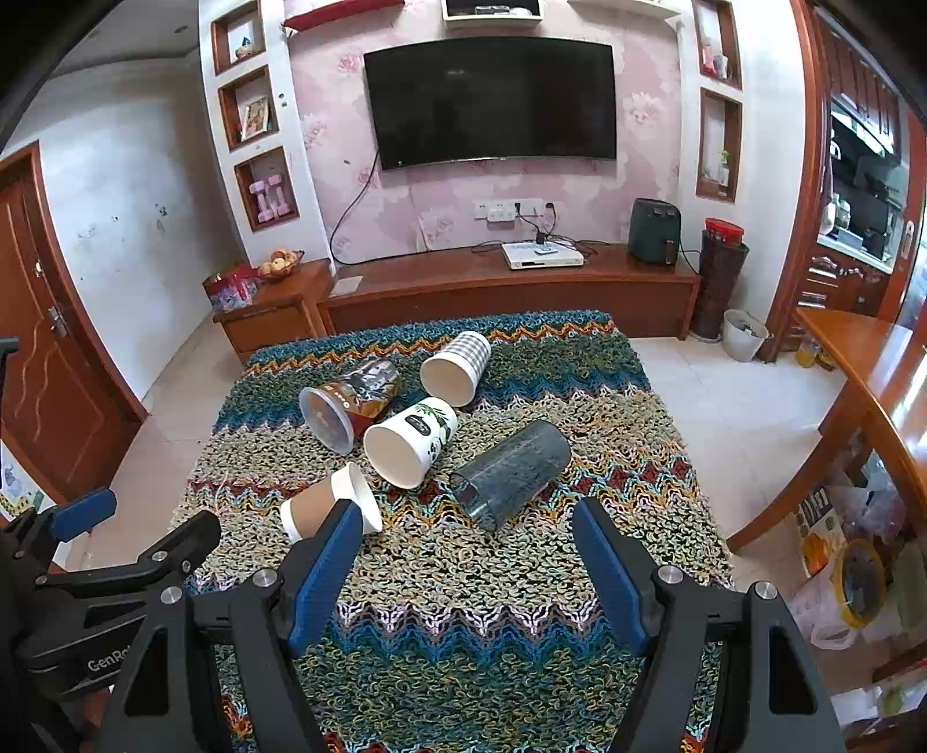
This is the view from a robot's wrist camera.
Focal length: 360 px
[request] What does the white panda cup measure lengthwise? Roughly is fine.
[reply] 10 cm or so.
[request] Based on this photo, what's the distance between the white panda cup seen at x=404, y=445 and the zigzag knitted cloth seen at x=462, y=636? Roughly is fine.
[reply] I'd say 18 cm.
[request] What's the white panda cup's width? Roughly is fine.
[reply] Close to 6 cm.
[request] Is the zigzag knitted cloth or is the white panda cup the farther one from the camera?
[reply] The white panda cup is the more distant one.
